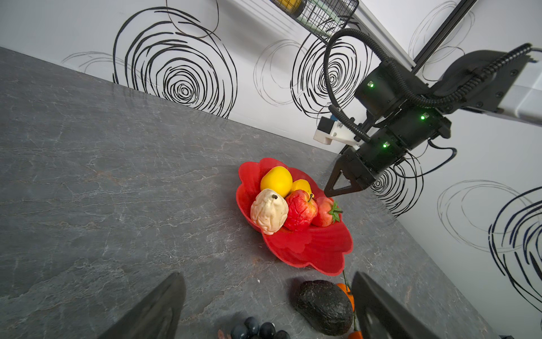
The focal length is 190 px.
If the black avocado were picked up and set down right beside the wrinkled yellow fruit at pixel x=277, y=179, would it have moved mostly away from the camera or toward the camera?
Away from the camera.
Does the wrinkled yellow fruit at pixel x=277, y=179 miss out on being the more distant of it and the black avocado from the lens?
No.
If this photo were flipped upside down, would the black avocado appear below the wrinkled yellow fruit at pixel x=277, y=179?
No.
